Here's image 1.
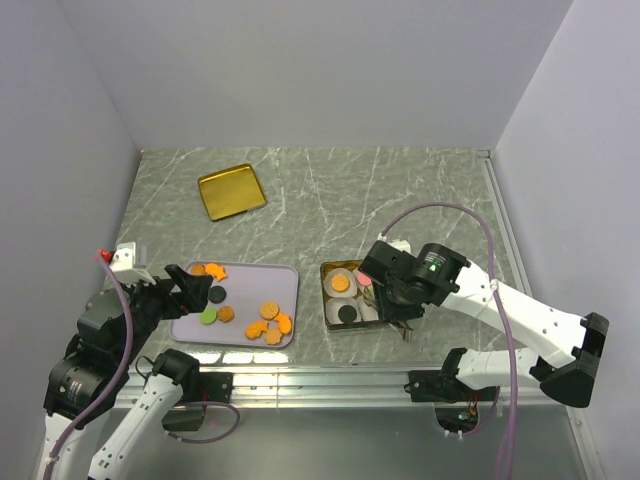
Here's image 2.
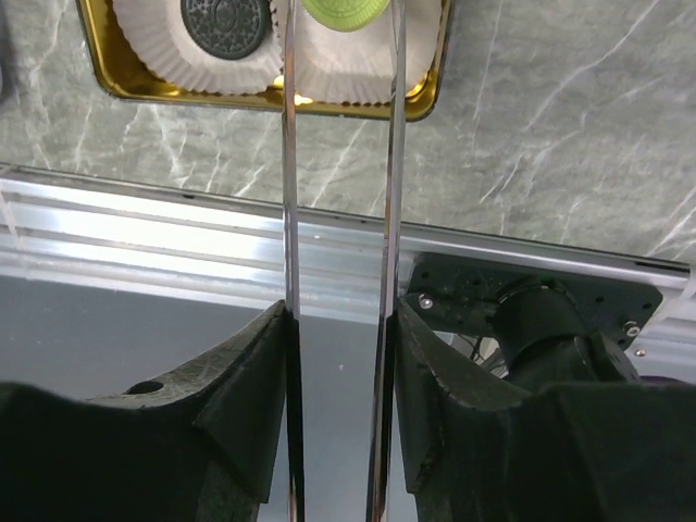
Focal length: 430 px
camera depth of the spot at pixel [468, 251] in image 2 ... 0.323 metres
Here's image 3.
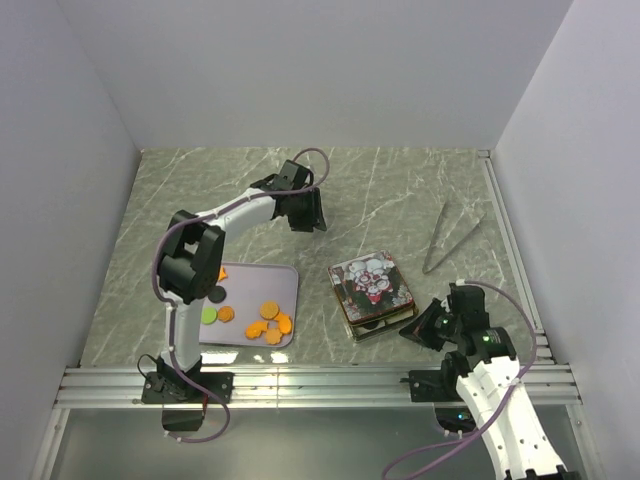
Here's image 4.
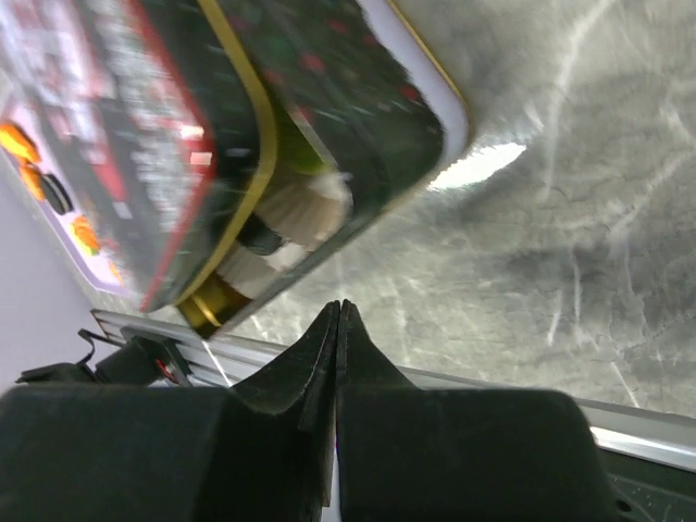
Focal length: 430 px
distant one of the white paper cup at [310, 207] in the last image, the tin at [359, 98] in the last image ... the white paper cup
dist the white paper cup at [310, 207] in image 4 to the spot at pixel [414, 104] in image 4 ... 0.072 metres
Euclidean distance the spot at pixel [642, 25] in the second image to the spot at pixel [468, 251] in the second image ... 0.170 metres
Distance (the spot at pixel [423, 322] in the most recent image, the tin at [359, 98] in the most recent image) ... 0.112 metres
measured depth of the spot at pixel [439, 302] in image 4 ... 0.174 metres
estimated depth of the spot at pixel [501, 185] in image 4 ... 0.130 metres
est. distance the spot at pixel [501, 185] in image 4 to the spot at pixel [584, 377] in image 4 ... 0.074 metres
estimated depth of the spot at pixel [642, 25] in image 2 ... 0.237 metres
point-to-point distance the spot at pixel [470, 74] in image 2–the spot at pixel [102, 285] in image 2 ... 0.320 metres
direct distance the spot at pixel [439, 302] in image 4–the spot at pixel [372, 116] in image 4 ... 0.094 metres
